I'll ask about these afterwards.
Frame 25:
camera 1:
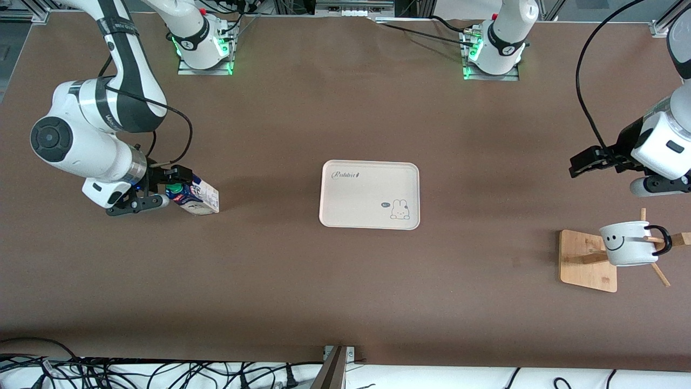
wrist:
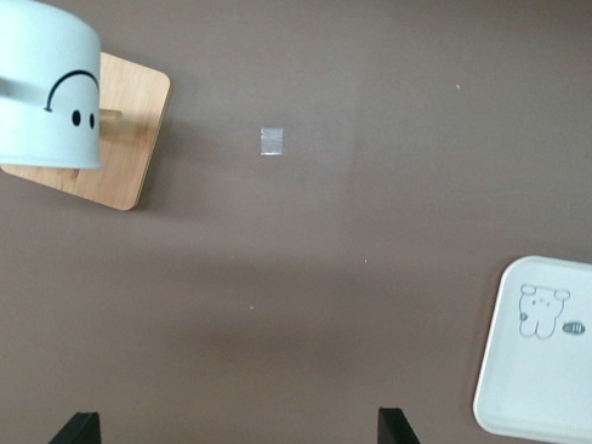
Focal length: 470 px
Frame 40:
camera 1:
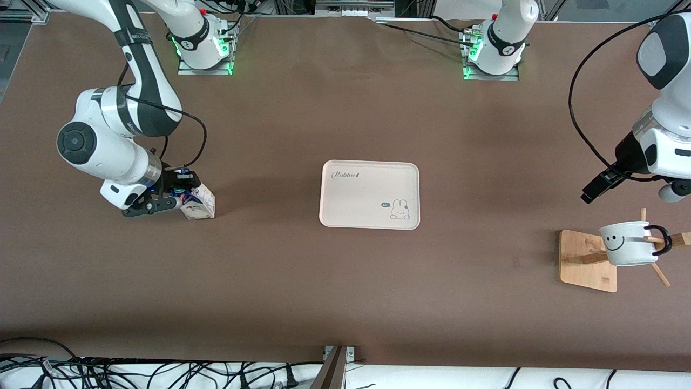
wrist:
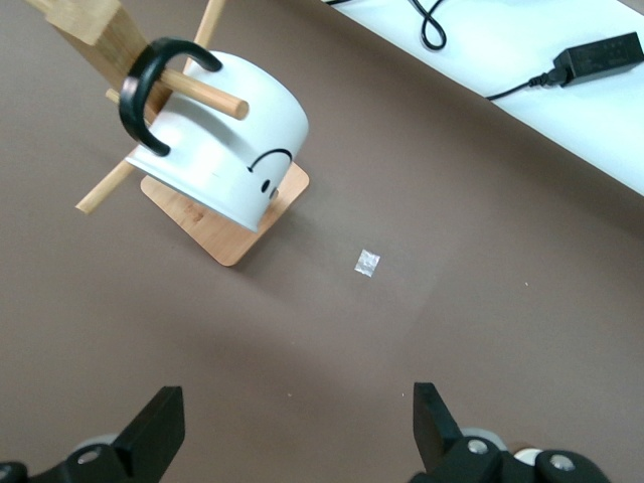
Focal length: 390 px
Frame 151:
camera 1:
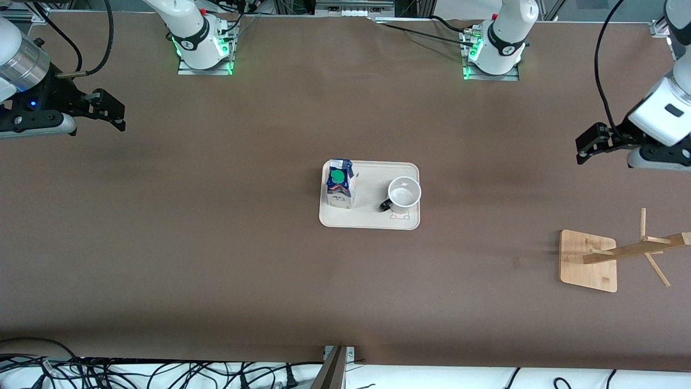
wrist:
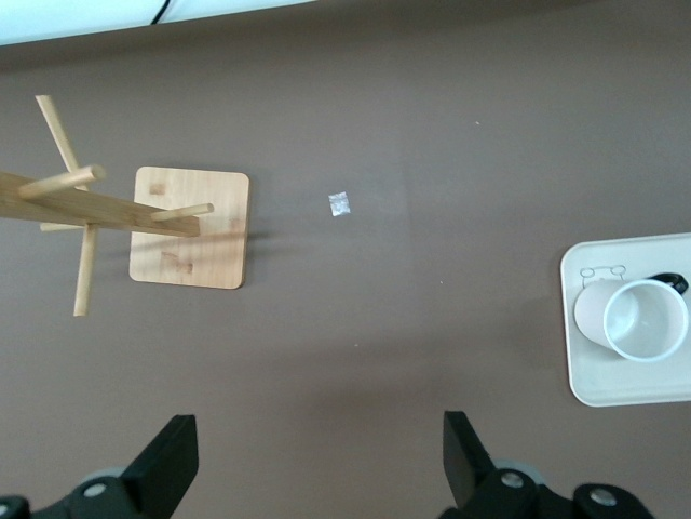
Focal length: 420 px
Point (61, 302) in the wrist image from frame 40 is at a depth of 487 mm.
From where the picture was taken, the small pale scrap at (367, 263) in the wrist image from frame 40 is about 511 mm away.
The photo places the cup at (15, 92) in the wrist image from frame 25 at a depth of 245 mm.
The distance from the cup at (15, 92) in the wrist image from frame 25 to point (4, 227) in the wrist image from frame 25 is 351 mm.
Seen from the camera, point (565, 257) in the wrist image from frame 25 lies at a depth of 561 mm.
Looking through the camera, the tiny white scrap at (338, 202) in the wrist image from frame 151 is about 575 mm away.
